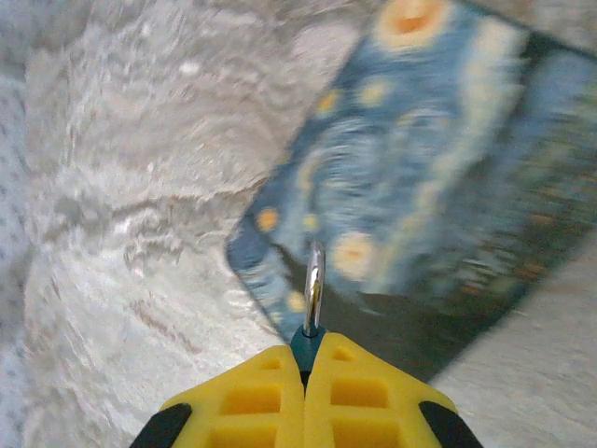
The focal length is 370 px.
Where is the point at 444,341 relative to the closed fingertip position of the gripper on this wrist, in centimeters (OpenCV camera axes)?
(5.7, 1.2, 5.2)

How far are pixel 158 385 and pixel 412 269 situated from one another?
0.32 m

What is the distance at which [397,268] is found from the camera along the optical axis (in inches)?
6.16

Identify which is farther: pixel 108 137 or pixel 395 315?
pixel 108 137

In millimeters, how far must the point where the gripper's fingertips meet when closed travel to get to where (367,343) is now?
77

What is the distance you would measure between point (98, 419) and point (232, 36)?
1.473 ft

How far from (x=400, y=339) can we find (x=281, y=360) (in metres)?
0.09

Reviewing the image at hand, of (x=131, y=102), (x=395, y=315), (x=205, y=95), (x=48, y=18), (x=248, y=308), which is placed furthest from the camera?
(x=48, y=18)

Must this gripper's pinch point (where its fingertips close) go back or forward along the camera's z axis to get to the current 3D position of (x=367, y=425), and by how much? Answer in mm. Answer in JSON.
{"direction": "back", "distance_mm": 35}

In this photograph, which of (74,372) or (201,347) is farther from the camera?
(74,372)

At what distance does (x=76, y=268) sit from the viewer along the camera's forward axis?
1.583ft

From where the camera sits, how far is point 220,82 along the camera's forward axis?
34.4cm

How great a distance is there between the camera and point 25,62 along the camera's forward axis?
25.63 inches

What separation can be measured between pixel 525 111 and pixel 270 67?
225mm

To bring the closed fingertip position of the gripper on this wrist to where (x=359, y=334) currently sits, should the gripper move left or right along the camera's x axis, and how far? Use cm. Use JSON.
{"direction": "right", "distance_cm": 2.6}

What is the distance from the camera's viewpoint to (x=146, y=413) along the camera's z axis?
1.222ft

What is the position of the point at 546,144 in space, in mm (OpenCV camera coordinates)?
(88, -28, 129)

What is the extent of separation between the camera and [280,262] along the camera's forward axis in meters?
0.19

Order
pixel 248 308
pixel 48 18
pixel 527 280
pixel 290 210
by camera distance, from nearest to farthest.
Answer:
pixel 527 280, pixel 290 210, pixel 248 308, pixel 48 18

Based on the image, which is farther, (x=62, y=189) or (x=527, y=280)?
(x=62, y=189)

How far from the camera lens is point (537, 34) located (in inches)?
5.31

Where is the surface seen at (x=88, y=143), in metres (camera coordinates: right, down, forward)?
(-0.288, -0.109, 0.490)

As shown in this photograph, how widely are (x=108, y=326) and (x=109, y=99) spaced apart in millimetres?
284

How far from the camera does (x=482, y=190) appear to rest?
0.14m

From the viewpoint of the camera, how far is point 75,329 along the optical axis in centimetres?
47.3

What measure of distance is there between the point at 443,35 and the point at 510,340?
0.516 feet

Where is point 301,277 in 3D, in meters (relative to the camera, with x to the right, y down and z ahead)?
(0.001, 0.027, 0.184)
